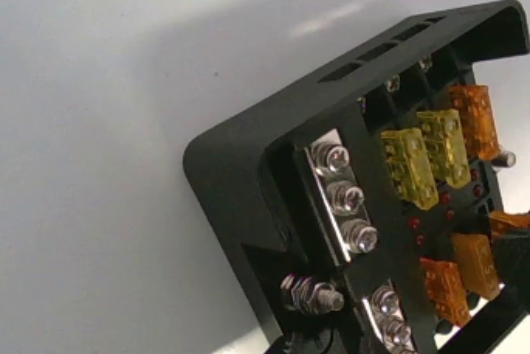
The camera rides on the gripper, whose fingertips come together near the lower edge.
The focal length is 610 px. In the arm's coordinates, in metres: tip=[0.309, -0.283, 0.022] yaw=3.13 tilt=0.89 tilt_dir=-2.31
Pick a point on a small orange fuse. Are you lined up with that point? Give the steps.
Small orange fuse: at (470, 101)
Where the gripper would land, going straight down: (266, 322)
Error right in the image ~ 0.044 m
Error up in the image ~ 0.058 m
Image right, in the arm's axes = (cos(yaw), sin(yaw)) = (cos(3.13), sin(3.13)) = (-1.000, 0.012)
Image up, in the arm's axes = (-sin(yaw), cos(yaw)) = (-0.012, -1.000)
Move = error right * image right + error up * image up = 0.044 * (-1.000, 0.012) + 0.058 * (-0.012, -1.000) = (-0.045, -0.057) m
Target = tip + move = (0.309, -0.283) + (-0.045, -0.057) = (0.264, -0.340) m
Distance to move = sqrt((-0.045)**2 + (-0.057)**2) = 0.073 m
Lined up (within 0.02 m)? 0.073 >= 0.02, so no
